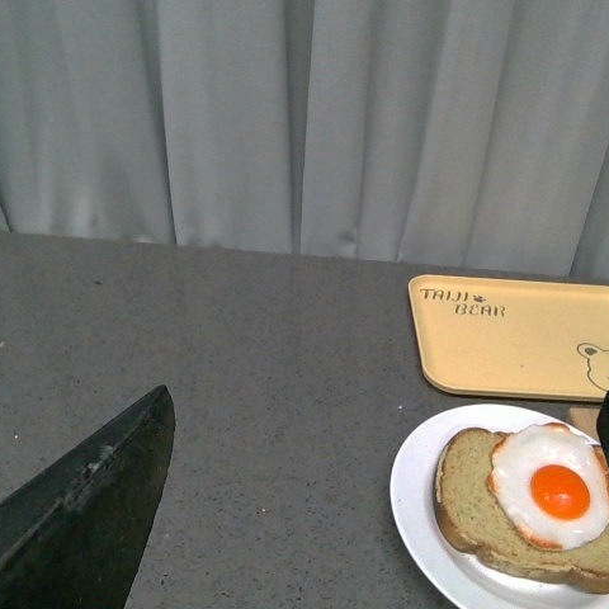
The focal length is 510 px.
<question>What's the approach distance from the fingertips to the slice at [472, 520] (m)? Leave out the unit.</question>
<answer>0.148</answer>
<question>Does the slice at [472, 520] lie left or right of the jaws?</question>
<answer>right</answer>
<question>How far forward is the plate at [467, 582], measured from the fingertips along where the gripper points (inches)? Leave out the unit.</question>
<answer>4.7</answer>
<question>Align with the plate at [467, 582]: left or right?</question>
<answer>right</answer>
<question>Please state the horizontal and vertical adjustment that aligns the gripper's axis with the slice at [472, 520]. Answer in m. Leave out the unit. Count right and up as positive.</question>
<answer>0.084, -0.229</answer>
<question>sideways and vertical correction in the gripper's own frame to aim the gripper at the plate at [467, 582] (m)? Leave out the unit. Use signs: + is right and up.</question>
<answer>0.077, -0.255</answer>
